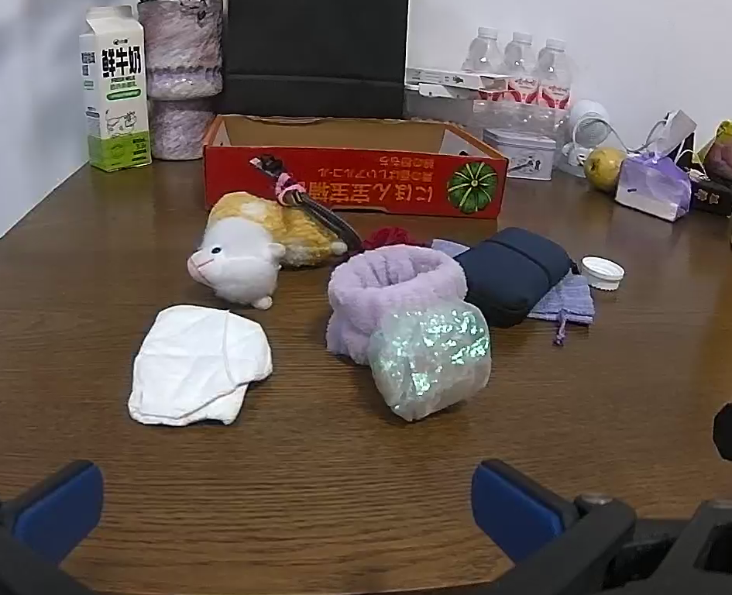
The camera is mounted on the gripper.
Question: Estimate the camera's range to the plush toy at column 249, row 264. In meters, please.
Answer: 0.384 m

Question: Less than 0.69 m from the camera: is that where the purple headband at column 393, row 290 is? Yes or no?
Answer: Yes

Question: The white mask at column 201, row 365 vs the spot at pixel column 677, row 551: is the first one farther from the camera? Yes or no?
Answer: Yes

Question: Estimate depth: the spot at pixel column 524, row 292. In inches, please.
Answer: 15.9 in

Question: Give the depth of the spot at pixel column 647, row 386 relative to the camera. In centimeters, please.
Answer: 35.7 cm

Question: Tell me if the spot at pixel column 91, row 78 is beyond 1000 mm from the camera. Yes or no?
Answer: No

